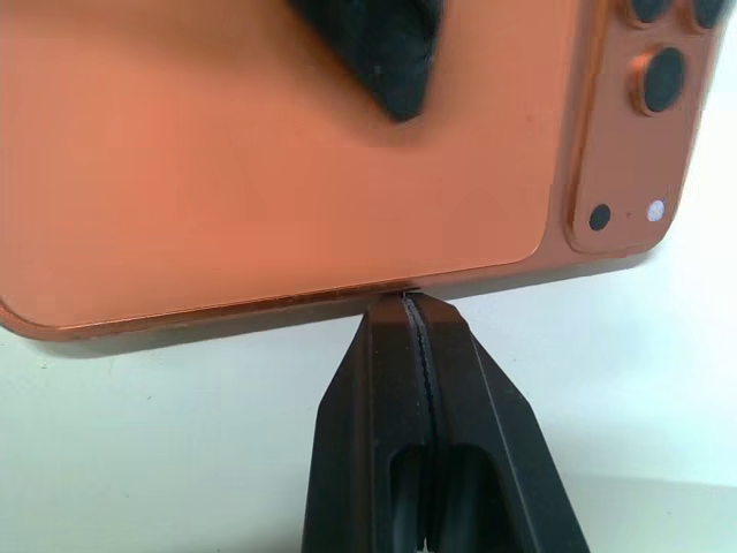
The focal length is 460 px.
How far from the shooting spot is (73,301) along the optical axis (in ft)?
0.236

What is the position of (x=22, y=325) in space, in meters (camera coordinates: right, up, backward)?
(-0.057, -0.008, -0.075)

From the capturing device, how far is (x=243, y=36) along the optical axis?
70 mm

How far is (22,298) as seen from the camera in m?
0.071

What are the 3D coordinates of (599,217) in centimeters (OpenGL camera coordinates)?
(5.7, 1.4, -10.8)

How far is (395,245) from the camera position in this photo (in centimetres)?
8.9

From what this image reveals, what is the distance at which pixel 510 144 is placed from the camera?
0.316 ft

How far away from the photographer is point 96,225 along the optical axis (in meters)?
0.070

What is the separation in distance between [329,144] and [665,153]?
0.088m

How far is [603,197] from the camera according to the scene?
10.7cm

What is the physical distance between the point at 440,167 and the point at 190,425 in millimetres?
70

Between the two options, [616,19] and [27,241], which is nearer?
[27,241]

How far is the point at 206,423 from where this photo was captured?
8.8 cm

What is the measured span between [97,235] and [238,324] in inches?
1.24

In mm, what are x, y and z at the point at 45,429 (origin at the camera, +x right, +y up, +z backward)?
(-57, -28, -81)

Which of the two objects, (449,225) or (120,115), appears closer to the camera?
(120,115)

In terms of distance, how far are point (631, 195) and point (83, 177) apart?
117 mm

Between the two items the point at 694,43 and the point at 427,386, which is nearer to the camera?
the point at 427,386

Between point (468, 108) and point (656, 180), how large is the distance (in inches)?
2.32

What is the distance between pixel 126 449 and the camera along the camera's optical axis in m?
0.084

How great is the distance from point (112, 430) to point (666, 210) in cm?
13.8
